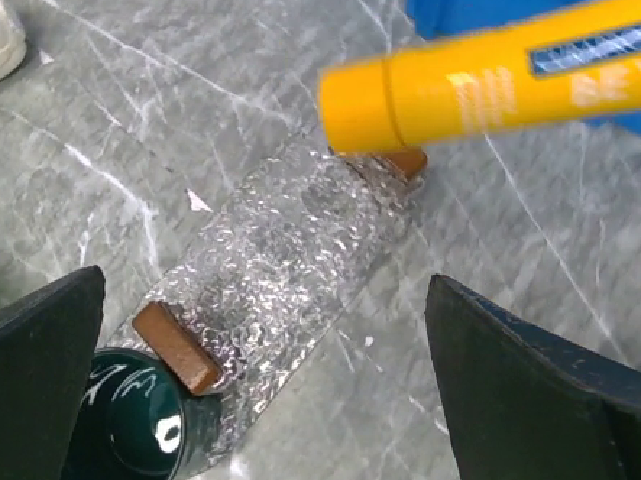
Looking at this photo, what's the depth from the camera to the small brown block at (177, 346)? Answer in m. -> 0.318
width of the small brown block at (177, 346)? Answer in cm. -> 2.2
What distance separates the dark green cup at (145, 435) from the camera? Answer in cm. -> 37.7
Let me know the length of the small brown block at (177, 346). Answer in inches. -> 2.3
